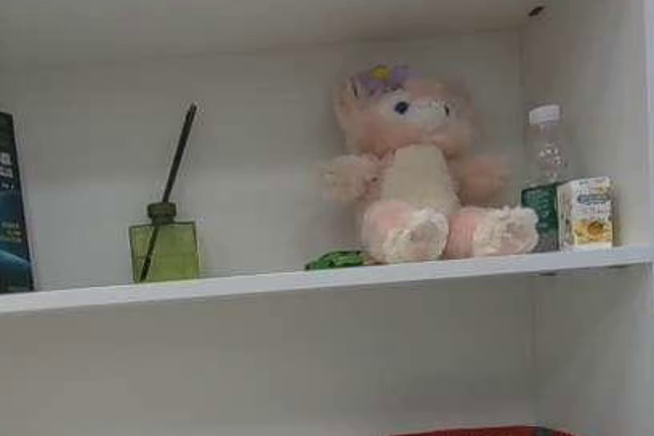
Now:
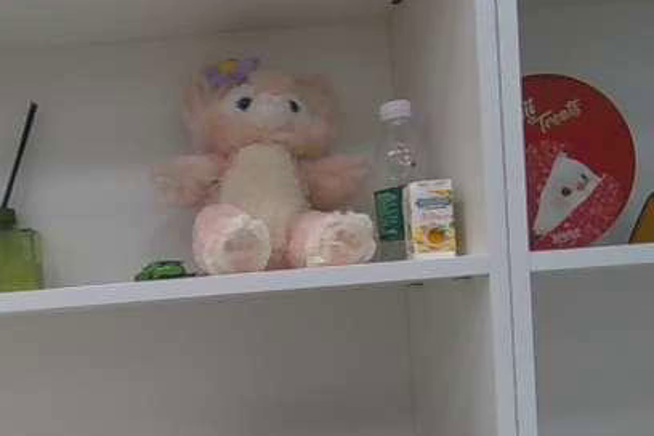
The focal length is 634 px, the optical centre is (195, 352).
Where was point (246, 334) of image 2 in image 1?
[384, 320]
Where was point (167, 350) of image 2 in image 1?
[312, 335]
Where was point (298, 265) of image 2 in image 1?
[463, 255]
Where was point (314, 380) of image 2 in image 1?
[447, 363]
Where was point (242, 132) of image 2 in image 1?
[402, 133]
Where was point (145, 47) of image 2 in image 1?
[295, 54]
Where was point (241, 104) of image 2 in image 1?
[398, 108]
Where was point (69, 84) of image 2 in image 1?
[224, 87]
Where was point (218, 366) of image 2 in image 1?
[359, 350]
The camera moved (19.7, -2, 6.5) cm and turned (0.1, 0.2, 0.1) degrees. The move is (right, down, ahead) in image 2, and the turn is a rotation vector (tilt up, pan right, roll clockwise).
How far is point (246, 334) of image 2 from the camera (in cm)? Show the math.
Match in image 1: (384, 320)
Lens distortion: small
Corrected for the turn = (384, 320) rotated by (-0.1, -0.2, -0.1) degrees = (382, 321)
Disparity in x = 382 − 246 = 136 px
Pixels from centre = 382 − 195 = 187 px
Depth = (focal length × move right − pixels from centre × move ahead) ÷ disparity = (634 × 19.7 − 187 × 6.5) ÷ 136 = (12489.8 − 1215.5) ÷ 136 = 11274.3 ÷ 136 = 82.9 cm
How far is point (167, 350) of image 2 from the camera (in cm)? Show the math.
Match in image 1: (312, 335)
Lens distortion: small
Corrected for the turn = (312, 335) rotated by (-0.1, -0.2, -0.1) degrees = (310, 336)
Disparity in x = 310 − 167 = 143 px
Pixels from centre = 310 − 195 = 115 px
Depth = (focal length × move right − pixels from centre × move ahead) ÷ disparity = (634 × 19.7 − 115 × 6.5) ÷ 143 = (12489.8 − 747.5) ÷ 143 = 11742.3 ÷ 143 = 82.1 cm
